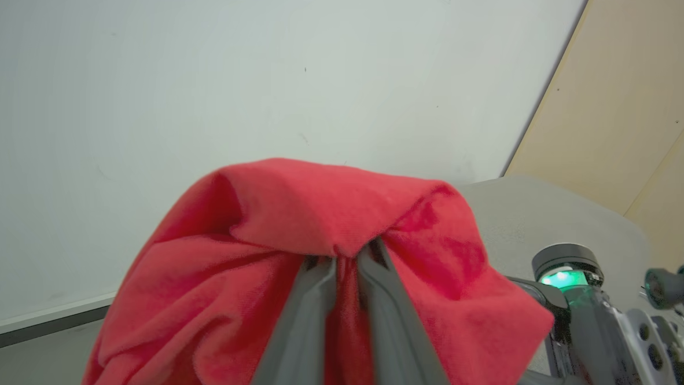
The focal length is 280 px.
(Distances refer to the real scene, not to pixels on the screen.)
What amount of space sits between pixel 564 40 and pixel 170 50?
5.294 feet

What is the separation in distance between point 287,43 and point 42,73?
42.3 centimetres

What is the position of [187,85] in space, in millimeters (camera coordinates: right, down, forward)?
(-294, -204, 538)

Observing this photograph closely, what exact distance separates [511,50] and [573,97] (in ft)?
1.151

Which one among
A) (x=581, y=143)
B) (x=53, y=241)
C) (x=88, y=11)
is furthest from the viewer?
(x=581, y=143)

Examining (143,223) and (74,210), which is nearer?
(74,210)

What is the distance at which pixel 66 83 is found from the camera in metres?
0.429

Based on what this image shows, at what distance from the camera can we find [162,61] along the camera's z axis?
0.497 meters

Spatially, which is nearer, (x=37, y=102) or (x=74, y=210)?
(x=37, y=102)

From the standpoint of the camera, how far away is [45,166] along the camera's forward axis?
0.454 m

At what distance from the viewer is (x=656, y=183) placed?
87.8 cm

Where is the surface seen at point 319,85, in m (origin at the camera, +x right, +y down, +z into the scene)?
(-0.055, -0.264, 0.711)

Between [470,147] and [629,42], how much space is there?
0.631 metres

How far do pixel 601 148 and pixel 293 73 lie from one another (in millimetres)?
1169

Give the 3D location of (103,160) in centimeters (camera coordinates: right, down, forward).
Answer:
(-43.6, -6.0, 50.2)

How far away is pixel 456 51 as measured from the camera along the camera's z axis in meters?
0.934

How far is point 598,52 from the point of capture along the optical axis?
108.1 centimetres

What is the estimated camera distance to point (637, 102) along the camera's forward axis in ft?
3.055

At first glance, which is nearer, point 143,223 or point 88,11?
point 88,11

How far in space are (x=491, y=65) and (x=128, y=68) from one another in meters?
1.133

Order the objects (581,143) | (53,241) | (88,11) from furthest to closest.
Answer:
(581,143) → (53,241) → (88,11)

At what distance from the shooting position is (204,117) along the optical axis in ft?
1.903

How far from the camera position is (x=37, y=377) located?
0.500m
